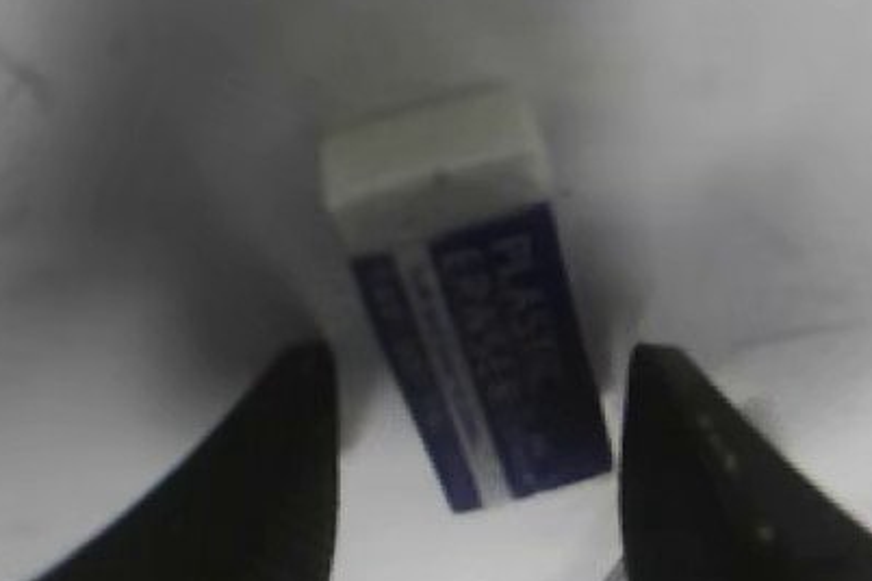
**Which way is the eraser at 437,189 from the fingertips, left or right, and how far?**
0.4 centimetres to the left.

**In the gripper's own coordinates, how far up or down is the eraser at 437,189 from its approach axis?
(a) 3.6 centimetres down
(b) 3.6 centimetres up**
(b)

